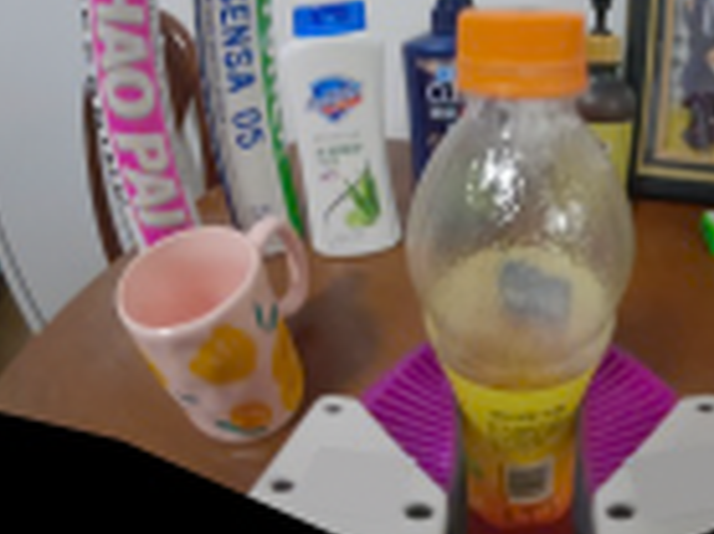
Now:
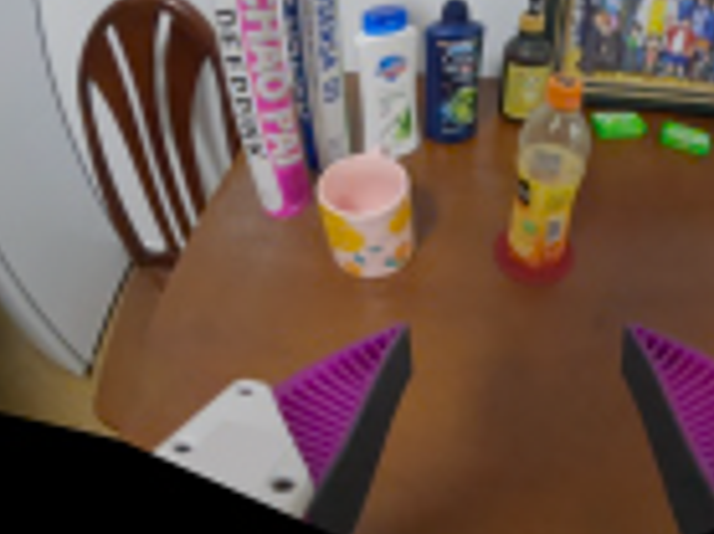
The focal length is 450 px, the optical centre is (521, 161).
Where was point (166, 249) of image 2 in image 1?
hidden
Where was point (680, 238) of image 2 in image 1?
out of view
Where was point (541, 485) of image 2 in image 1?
out of view
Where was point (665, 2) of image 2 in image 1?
out of view
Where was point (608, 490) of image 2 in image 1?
out of view
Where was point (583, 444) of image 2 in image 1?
out of view
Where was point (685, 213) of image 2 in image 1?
out of view
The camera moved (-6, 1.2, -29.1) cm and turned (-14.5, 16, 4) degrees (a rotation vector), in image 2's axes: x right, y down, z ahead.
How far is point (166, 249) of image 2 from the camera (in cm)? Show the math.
Same point in image 1: hidden, so can't triangulate
Depth ≈ 74.8 cm
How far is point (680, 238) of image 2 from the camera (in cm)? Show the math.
Same point in image 1: out of view, so can't triangulate
Depth ≈ 54.2 cm
